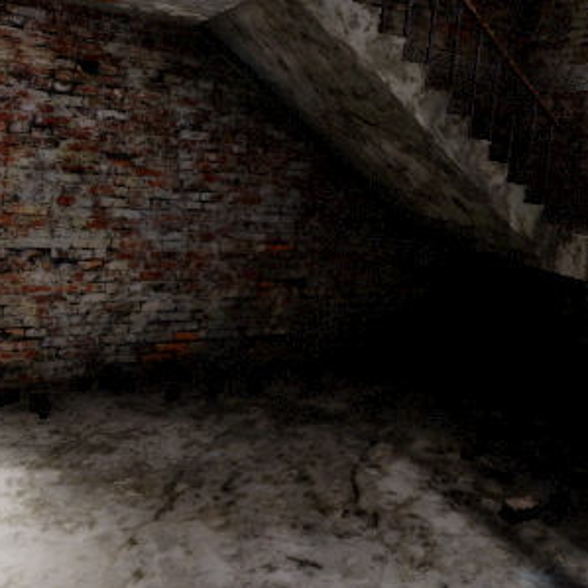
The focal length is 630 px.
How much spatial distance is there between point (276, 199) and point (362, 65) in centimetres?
261

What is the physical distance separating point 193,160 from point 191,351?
1.81 m

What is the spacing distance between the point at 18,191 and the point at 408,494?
12.6ft

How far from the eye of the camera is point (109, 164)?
5650 mm

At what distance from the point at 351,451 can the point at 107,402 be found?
2069mm

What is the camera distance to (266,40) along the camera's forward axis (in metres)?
4.80

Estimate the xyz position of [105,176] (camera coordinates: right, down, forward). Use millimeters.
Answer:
(-1585, -1066, 5665)

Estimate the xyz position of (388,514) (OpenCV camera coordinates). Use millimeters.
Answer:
(632, 1350, 4222)

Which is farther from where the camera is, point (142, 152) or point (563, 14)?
point (563, 14)

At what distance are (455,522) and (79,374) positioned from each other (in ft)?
11.5

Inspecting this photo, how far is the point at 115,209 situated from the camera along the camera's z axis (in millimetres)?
5770

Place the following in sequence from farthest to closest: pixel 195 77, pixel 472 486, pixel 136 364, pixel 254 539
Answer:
pixel 136 364 → pixel 195 77 → pixel 472 486 → pixel 254 539

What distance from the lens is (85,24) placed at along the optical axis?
17.3 ft

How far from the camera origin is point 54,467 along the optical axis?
465cm

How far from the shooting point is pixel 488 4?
6628mm

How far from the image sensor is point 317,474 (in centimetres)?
466

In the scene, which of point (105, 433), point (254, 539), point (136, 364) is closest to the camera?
point (254, 539)

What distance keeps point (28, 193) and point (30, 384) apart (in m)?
1.61

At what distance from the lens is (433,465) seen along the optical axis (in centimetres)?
486

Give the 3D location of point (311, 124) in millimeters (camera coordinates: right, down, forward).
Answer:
(183, -1657, 5952)

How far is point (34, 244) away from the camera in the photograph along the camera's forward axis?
5.62 meters

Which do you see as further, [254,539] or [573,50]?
[573,50]

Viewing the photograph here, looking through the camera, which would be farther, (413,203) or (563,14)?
(563,14)
